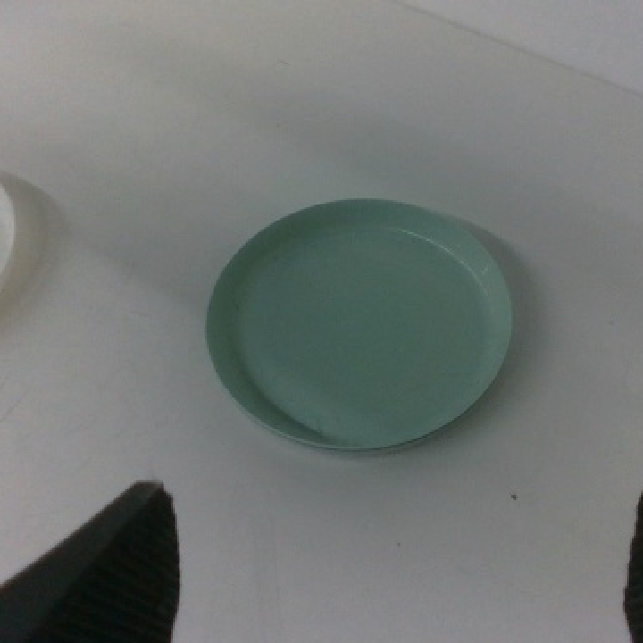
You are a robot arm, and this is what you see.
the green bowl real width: 18.5 centimeters
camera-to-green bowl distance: 51.1 centimeters
